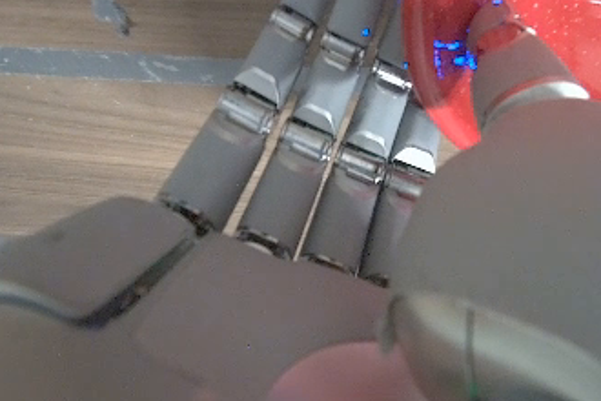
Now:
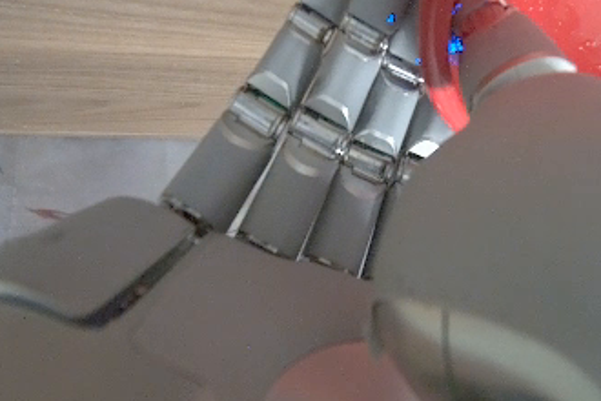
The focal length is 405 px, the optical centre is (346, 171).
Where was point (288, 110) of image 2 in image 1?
moved
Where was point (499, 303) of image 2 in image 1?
moved
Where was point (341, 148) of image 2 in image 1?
moved
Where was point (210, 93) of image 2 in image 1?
hidden
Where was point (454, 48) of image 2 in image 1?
moved
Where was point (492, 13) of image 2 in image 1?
moved
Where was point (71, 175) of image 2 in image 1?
hidden
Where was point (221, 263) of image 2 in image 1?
on the gripper
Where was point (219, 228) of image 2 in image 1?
on the gripper
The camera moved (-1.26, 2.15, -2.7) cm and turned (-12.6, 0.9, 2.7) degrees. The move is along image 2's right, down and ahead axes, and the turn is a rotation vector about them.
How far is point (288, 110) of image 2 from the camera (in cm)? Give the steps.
Match in image 1: it moved, so can't triangulate
Depth ≈ 10.5 cm
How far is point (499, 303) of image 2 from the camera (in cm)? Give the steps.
Match in image 1: it moved, so can't triangulate
Depth ≈ 4.7 cm
